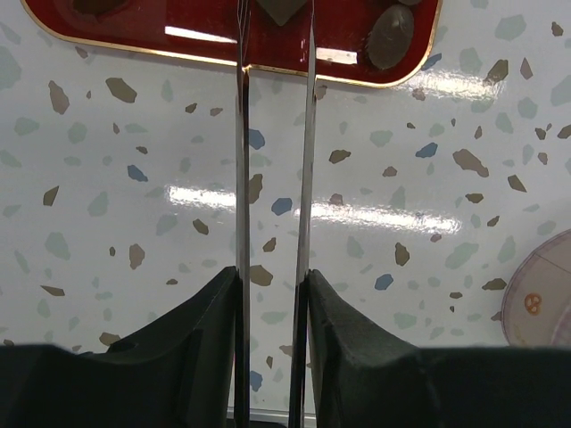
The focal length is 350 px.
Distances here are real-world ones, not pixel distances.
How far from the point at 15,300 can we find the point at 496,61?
392mm

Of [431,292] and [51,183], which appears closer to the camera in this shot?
[51,183]

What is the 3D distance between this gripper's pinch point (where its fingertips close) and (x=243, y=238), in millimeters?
113

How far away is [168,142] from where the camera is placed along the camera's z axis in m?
0.237

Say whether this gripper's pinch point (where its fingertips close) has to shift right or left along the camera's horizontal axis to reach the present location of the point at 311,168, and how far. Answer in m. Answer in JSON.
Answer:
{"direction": "right", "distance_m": 0.023}

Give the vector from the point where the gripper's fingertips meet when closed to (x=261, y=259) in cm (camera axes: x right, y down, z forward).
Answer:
(-1.4, 0.8, 11.5)

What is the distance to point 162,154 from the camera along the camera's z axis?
240 mm

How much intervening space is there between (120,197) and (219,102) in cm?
9.9

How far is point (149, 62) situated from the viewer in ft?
0.731

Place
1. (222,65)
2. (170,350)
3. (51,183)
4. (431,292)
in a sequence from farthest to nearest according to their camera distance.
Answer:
1. (431,292)
2. (51,183)
3. (222,65)
4. (170,350)

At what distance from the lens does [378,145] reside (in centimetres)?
24.1

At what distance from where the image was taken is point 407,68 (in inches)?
8.22

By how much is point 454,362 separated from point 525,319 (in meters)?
0.276

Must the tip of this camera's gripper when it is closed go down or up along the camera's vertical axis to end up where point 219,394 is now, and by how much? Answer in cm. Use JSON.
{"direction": "down", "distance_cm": 2.3}

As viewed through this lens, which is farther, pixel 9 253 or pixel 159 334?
pixel 9 253

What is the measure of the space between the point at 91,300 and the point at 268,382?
0.521ft

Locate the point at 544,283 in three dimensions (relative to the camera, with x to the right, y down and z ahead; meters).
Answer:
(0.180, 0.048, 0.244)

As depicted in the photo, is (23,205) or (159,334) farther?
(23,205)

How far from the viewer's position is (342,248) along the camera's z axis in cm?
26.2

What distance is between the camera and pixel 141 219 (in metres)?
0.253

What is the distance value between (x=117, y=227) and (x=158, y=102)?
0.096 meters

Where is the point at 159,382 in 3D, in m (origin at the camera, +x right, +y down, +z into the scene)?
(-0.019, 0.024, 0.049)

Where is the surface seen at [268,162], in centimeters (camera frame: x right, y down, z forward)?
(-1.6, -3.8, 24.3)

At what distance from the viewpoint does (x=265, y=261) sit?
0.264 meters

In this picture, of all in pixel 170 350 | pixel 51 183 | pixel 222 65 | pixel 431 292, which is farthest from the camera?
pixel 431 292

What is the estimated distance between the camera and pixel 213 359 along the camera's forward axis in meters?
0.083

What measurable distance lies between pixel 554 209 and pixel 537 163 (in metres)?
0.040
